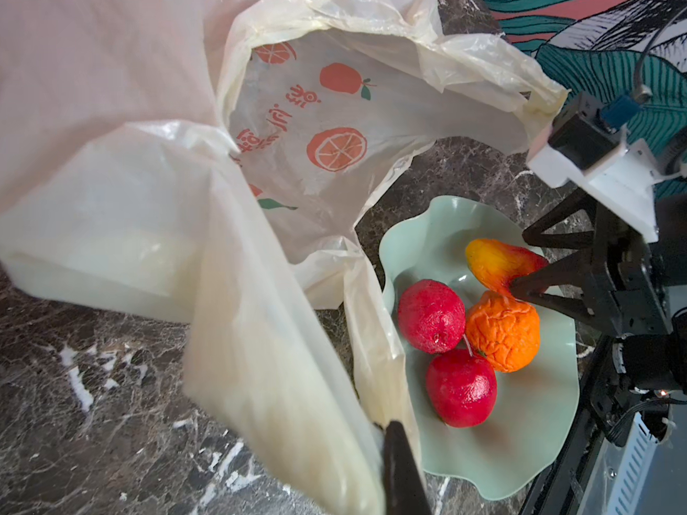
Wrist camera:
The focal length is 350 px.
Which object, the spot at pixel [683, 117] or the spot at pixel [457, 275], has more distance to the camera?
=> The spot at pixel [683, 117], I'd say.
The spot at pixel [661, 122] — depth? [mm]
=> 502 millimetres, roughly.
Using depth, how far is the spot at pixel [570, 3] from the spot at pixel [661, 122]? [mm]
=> ~234 millimetres
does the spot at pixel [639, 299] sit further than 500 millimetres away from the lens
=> Nope
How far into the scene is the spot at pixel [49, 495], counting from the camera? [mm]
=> Maybe 222 millimetres.
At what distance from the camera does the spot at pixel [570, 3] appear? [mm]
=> I'd estimate 519 millimetres.
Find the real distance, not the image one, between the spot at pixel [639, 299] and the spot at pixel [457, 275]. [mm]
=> Just about 171 millimetres.
